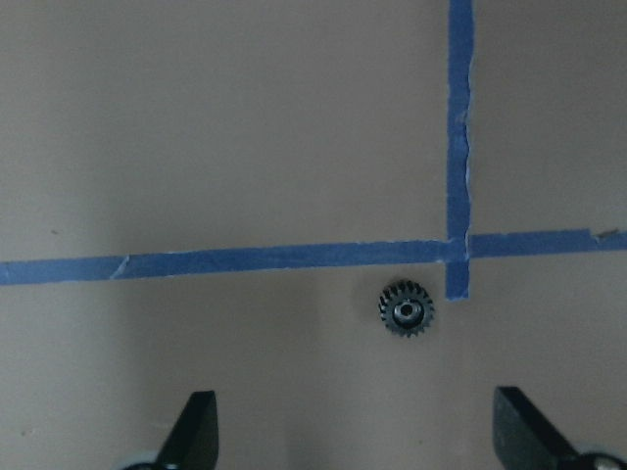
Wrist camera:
Should the gripper go up or down in the onboard camera view so it's aimed squarely at the gear?
=> up
How far does the TCP still need to travel forward to reach the level of the gear? I need it in cm. Number only.
=> 3.4
Find the left/right offset of the gear relative to the tips of the gripper. I need it in cm.
=> 2.5 to the right
